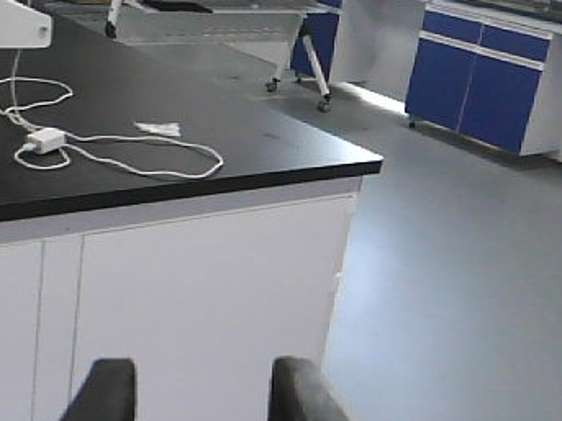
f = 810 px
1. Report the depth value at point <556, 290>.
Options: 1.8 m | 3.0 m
3.0 m
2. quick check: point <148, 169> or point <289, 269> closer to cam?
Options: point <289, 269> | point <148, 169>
point <148, 169>
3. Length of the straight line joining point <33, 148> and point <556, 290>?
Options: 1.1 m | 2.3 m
2.3 m
